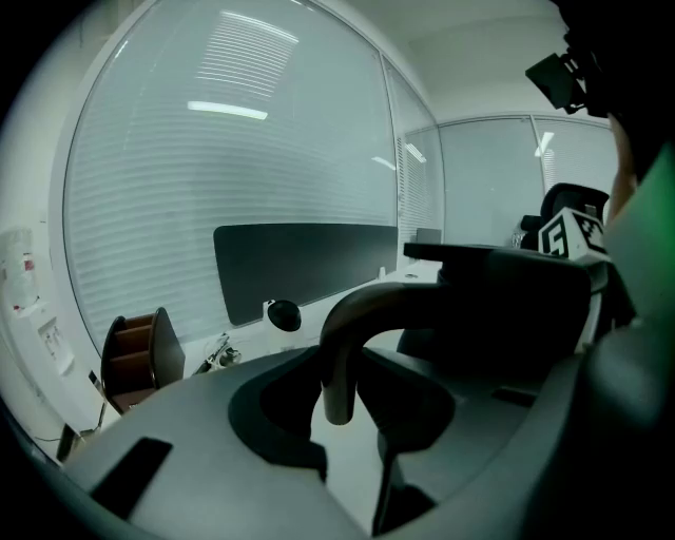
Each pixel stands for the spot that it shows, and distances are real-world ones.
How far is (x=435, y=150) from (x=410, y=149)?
740mm

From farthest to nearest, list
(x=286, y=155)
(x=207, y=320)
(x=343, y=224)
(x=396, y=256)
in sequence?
1. (x=396, y=256)
2. (x=343, y=224)
3. (x=286, y=155)
4. (x=207, y=320)

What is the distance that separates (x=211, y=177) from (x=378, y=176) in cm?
67.5

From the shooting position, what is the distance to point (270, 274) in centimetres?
39.5

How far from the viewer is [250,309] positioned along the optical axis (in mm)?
370

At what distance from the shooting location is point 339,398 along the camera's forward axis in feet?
0.308

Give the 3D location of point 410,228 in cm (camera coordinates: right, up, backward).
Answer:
(47.7, 27.7, -96.9)

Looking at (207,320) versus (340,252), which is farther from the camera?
(340,252)

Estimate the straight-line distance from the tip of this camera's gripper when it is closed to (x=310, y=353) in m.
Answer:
0.034

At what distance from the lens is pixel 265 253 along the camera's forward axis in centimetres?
37.6

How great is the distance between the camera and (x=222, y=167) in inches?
11.74

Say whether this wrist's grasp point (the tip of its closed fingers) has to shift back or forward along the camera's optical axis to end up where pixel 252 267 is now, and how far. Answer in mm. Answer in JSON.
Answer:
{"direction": "forward", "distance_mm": 249}

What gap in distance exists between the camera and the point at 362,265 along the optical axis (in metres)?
0.652

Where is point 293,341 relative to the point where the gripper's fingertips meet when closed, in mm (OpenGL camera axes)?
(-83, -68, -144)

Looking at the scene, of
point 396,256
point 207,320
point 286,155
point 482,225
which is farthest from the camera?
point 482,225

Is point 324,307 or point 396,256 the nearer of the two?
point 324,307

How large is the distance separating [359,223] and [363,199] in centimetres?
10.5

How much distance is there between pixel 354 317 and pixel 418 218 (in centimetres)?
118.9

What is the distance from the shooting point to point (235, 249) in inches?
12.79

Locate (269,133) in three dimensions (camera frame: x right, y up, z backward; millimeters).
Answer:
(-195, 393, -351)

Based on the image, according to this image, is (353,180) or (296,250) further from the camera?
(353,180)

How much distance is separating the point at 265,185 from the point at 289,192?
0.075m

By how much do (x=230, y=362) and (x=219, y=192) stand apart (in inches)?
14.93

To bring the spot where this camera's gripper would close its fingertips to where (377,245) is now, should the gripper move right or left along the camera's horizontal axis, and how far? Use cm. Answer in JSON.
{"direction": "right", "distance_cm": 16.9}

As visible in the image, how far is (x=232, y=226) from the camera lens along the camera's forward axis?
31.2 centimetres

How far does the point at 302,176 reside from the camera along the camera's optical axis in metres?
0.450

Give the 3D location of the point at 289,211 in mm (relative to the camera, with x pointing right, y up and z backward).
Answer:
(-144, 177, -448)
